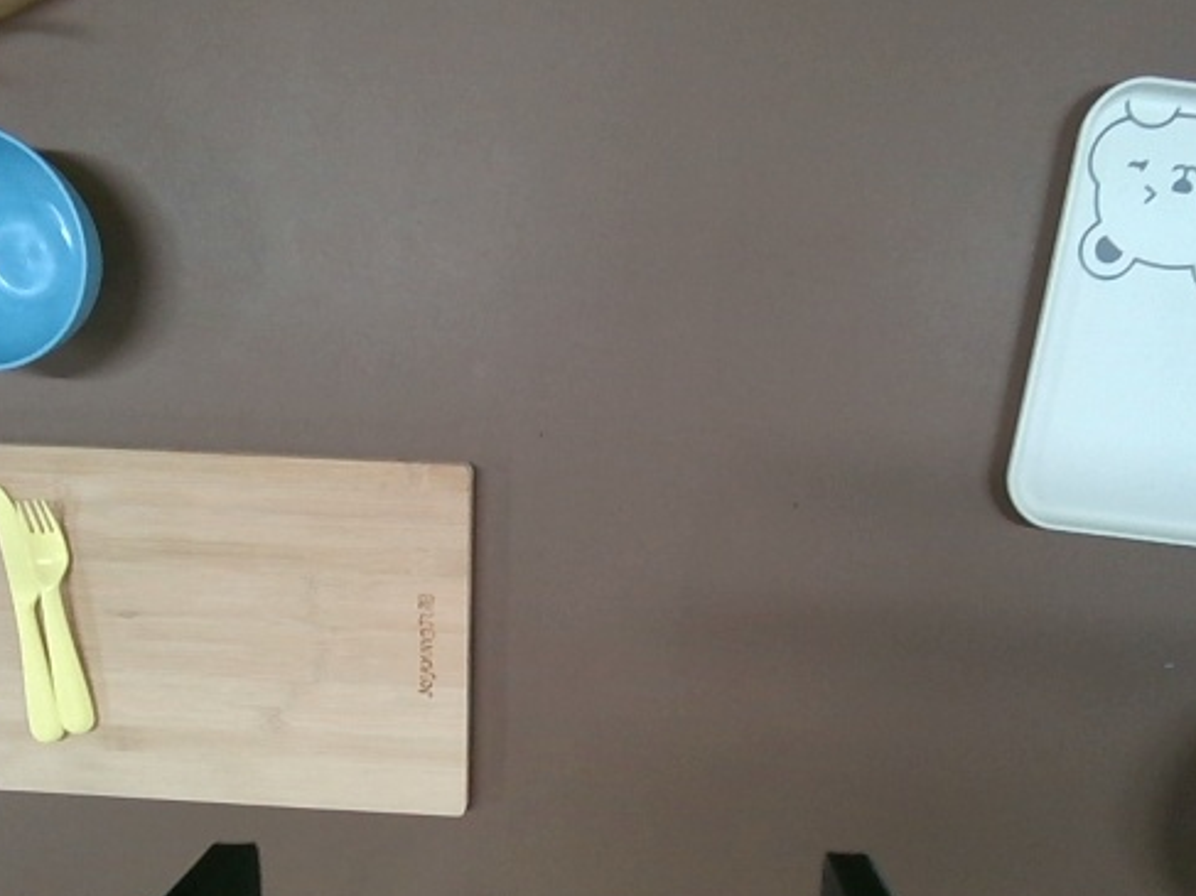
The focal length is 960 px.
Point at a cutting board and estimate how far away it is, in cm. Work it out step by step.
Location: (268, 607)
Edge pixels: (201, 801), (216, 455)
Apparent size = sqrt((216 - 201)**2 + (801 - 455)**2) = 346 px
Real size ~ 23.7 cm
Distance from the camera = focal length * real size / apparent size = 960 * 23.7 / 346 = 65.8 cm
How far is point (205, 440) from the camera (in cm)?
60.3
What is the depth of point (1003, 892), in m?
0.66
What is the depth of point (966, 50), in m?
0.55
